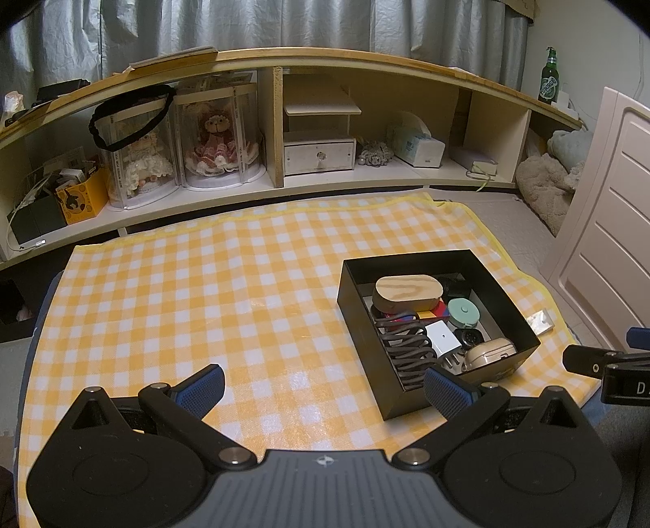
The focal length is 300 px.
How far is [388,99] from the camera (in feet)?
2.429

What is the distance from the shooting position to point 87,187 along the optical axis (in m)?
0.476

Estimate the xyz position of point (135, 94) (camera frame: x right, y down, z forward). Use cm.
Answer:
(-38.9, -41.7, 42.9)

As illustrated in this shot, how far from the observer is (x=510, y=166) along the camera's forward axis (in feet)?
2.397

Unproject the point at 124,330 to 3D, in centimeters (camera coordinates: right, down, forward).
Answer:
(-25.2, 4.2, 32.2)

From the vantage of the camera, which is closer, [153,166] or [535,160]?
[153,166]

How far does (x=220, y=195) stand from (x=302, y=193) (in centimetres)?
17.1

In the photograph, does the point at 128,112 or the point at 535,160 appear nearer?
the point at 128,112

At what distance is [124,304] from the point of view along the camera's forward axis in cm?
35.0

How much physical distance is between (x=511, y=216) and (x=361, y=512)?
81.2 centimetres

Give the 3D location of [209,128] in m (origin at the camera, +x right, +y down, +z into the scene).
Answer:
(-0.254, -0.373, 0.565)

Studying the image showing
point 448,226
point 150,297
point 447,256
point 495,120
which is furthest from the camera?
point 495,120

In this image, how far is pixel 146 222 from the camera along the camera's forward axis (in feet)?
1.764

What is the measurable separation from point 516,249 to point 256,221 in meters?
0.536

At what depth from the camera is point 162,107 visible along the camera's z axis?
469 millimetres

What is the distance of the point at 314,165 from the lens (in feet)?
2.083

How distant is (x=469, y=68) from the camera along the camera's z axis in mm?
754

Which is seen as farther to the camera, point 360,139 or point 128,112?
point 360,139

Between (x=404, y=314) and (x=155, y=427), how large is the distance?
32.2 centimetres

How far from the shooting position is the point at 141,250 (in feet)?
1.379

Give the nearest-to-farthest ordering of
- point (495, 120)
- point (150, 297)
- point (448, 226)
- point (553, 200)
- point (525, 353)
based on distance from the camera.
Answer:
point (525, 353) → point (150, 297) → point (448, 226) → point (553, 200) → point (495, 120)

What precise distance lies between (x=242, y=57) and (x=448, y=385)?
0.545m

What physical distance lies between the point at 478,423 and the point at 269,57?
1.849 feet
